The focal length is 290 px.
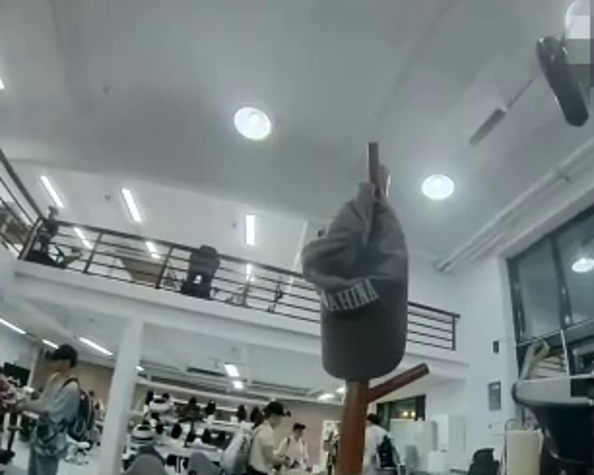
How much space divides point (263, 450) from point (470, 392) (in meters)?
3.290

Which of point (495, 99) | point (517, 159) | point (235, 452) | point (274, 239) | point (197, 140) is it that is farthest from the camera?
point (274, 239)

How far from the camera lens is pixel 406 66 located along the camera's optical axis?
3241 millimetres

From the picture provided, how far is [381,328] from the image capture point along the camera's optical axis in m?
0.290

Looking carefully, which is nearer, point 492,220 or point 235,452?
point 235,452

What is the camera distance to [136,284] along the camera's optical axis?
424.9 cm

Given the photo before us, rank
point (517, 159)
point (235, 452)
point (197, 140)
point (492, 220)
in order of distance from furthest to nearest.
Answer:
point (197, 140) > point (492, 220) > point (517, 159) > point (235, 452)

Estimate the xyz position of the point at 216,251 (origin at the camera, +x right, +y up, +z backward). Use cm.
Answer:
(-121.2, -17.8, -470.6)

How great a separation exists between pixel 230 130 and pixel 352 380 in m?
4.584

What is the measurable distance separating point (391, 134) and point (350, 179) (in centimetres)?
95.6

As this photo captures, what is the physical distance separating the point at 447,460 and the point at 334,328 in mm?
4684

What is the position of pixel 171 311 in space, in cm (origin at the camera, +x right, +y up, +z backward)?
(-166.5, -87.3, -390.3)

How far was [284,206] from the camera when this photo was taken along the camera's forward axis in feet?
17.167

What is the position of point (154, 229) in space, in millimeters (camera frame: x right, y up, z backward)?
(-2746, 238, -5984)

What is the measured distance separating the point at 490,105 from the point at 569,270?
2374 millimetres

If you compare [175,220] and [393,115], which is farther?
[175,220]

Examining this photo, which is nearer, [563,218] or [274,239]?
[563,218]

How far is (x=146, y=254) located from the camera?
4539mm

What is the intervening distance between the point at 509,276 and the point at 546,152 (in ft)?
6.626

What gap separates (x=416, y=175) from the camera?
4174mm

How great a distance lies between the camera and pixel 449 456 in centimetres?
311.0

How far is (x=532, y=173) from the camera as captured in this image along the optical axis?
3.316m

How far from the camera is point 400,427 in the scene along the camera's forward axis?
15.094 ft
